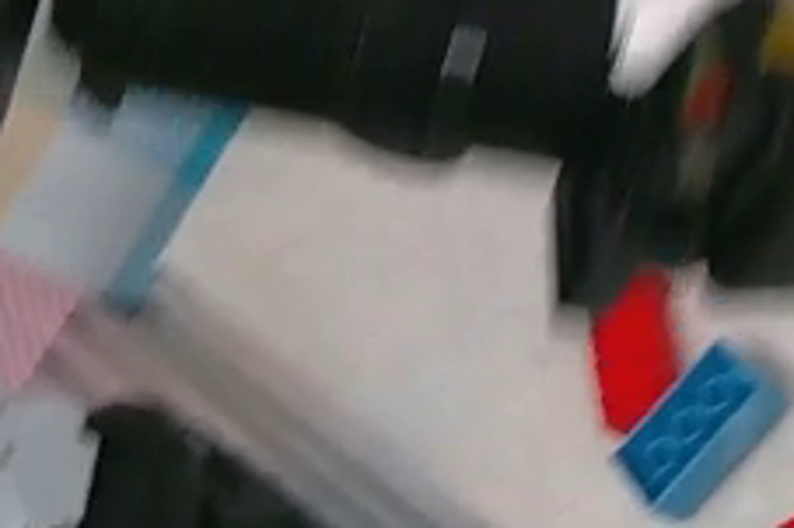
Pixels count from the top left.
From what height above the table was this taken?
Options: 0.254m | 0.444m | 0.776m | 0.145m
0.444m
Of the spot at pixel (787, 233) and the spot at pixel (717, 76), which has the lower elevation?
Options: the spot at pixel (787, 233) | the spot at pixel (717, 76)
the spot at pixel (787, 233)
